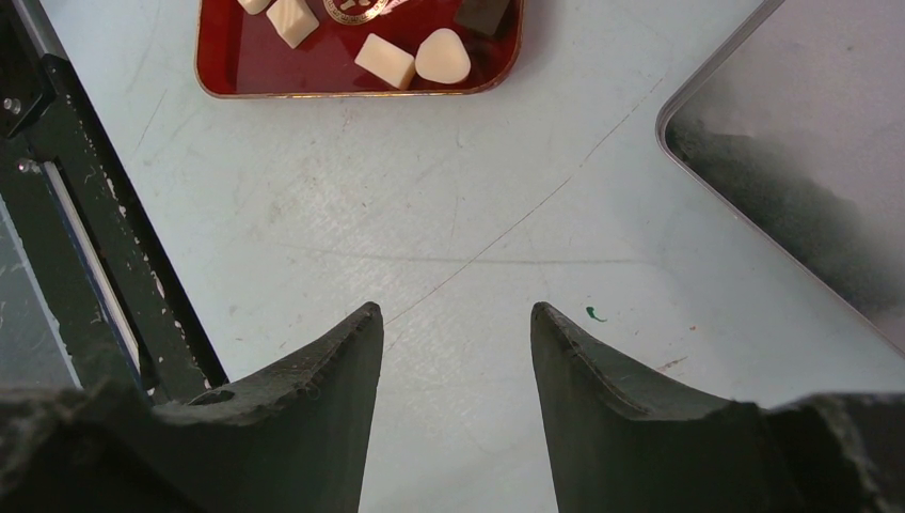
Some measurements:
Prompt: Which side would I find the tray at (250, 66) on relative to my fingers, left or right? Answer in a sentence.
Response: With respect to the fingers, the tray at (250, 66) is located on the left.

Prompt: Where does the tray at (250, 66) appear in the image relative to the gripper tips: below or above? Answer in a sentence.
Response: In the image, the tray at (250, 66) is above the gripper tips.

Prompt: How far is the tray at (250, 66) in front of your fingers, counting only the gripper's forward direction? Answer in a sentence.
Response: Along the gripper's pointing direction, the tray at (250, 66) lies ahead of the fingertips by 24.5 cm.

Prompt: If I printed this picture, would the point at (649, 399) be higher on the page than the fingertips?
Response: No.

